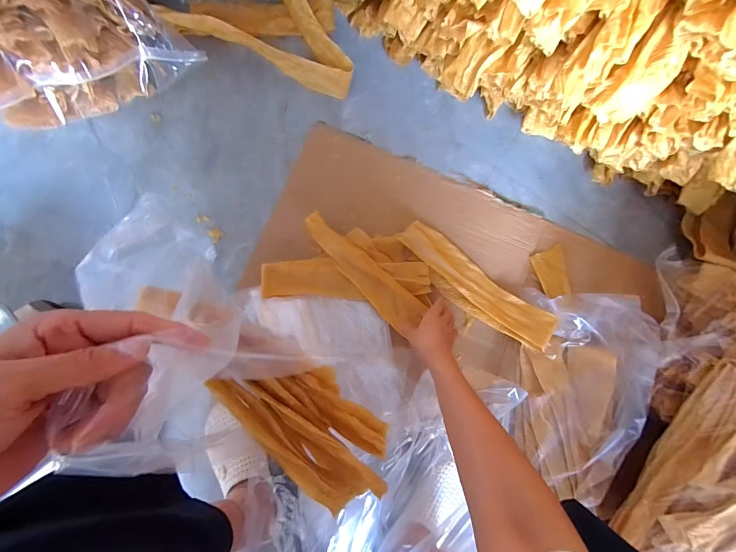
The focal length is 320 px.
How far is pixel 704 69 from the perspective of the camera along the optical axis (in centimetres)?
44.9

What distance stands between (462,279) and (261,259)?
0.39 m

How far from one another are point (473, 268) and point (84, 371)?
1.921 feet

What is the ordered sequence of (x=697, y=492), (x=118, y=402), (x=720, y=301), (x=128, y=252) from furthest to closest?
(x=720, y=301)
(x=697, y=492)
(x=128, y=252)
(x=118, y=402)

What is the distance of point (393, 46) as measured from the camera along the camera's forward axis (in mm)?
686

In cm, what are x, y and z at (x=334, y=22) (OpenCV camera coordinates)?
(-7.1, -53.6, 68.0)

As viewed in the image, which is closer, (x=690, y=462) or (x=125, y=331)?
(x=125, y=331)

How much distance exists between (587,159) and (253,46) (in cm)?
72.8

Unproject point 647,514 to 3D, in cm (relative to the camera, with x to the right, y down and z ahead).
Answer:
(42.9, 36.6, 49.3)

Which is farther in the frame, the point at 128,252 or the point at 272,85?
the point at 272,85

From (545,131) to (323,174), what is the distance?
0.47m

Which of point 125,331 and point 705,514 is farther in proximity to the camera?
point 705,514

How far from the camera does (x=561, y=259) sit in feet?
2.20

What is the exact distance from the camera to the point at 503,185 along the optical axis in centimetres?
69.4

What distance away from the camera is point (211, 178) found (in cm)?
64.1

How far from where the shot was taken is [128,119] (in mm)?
642

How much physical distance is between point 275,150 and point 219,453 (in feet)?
1.87

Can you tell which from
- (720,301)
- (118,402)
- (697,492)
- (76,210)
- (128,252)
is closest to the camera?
(118,402)

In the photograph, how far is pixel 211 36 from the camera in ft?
2.11

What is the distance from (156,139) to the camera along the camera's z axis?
634mm

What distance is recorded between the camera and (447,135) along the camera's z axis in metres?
0.69

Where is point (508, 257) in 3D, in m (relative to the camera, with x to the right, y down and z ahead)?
(0.290, -0.037, 0.663)

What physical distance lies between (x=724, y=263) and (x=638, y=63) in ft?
1.28
